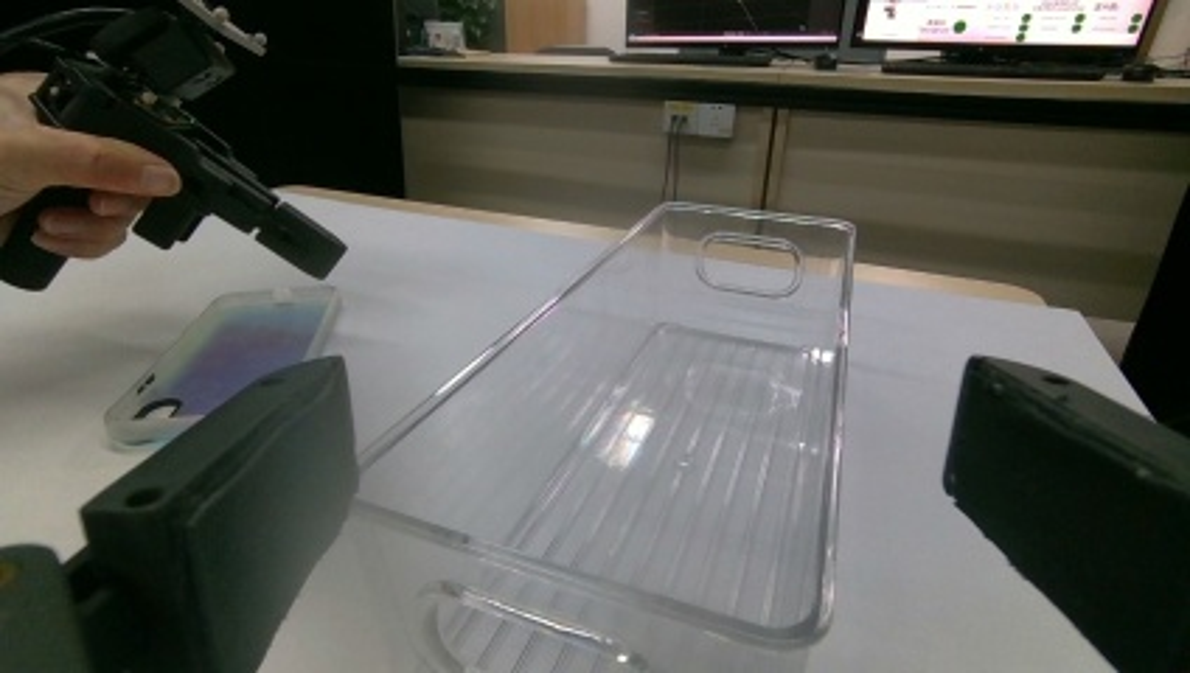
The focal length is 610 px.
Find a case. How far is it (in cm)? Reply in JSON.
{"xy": [211, 360], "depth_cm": 31.8}
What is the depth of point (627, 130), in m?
1.52
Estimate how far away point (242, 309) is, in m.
0.37
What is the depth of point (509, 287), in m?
0.41
